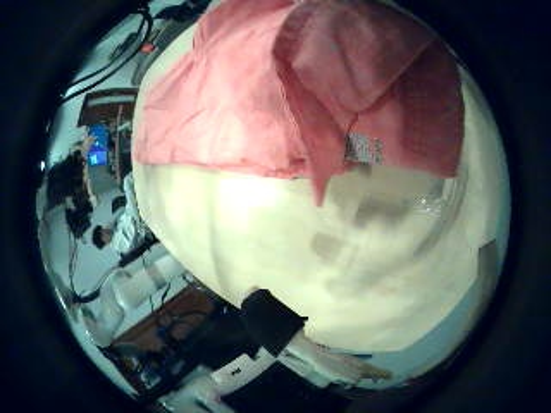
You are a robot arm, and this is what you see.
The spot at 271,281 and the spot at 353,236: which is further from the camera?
the spot at 271,281

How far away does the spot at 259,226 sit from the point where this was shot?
16.3 centimeters

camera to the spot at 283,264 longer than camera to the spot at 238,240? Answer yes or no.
no

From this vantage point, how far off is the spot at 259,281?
19.7 centimeters

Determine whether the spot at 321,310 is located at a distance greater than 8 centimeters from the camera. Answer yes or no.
yes

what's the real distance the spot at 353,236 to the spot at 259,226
11.0 centimeters

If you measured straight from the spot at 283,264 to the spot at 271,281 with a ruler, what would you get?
4.8 centimeters

